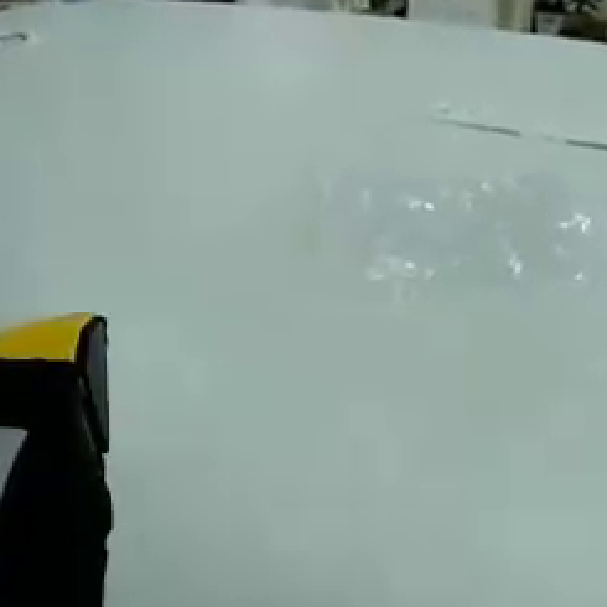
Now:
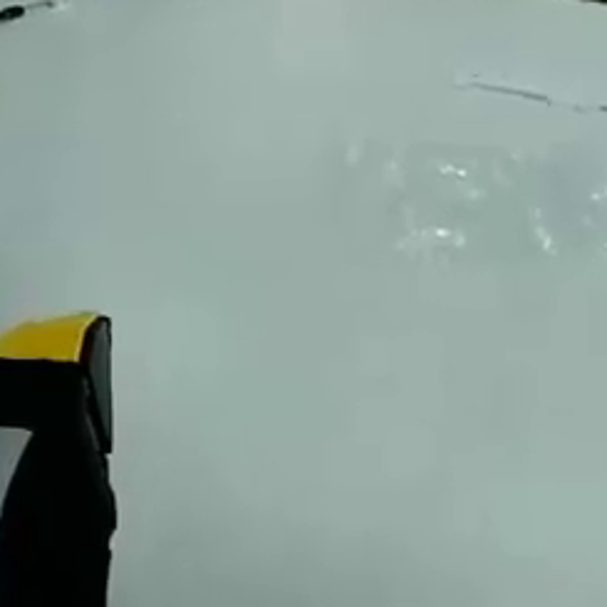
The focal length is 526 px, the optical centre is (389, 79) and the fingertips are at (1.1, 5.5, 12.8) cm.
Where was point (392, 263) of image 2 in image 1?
[367, 292]
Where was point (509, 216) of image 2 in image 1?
[480, 246]
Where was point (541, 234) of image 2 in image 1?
[512, 262]
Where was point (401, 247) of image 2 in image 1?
[375, 277]
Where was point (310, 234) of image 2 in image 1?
[283, 263]
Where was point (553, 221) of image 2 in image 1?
[524, 250]
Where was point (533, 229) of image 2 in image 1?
[504, 258]
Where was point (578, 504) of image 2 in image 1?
[557, 522]
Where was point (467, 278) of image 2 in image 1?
[441, 305]
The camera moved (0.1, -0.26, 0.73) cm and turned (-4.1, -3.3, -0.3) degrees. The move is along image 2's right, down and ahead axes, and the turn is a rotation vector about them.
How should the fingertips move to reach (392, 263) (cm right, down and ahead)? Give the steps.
Match in image 1: (367, 292)
Lens distortion: too large to triangulate
Estimated depth ~ 31.5 cm
Right of the camera ~ 0.2 cm
Down from the camera ~ 11.5 cm
Offset = (right, down, depth) - fingertips = (0.2, 11.5, 31.5) - (1.1, 5.5, 12.8) = (-0.9, 6.0, 18.7) cm
Between the fingers? no
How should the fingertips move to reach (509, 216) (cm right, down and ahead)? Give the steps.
Match in image 1: (480, 246)
Lens distortion: small
Without the rotation = (480, 246) rotated by (4.1, 3.3, 0.3) degrees = (509, 208)
Disparity in y = 208 - 216 = -8 px, too small to triangulate
Estimated depth ~ 36.4 cm
Right of the camera ~ 8.7 cm
Down from the camera ~ 9.9 cm
Offset = (right, down, depth) - fingertips = (8.7, 9.9, 36.4) - (1.1, 5.5, 12.8) = (7.6, 4.4, 23.6) cm
Between the fingers? no
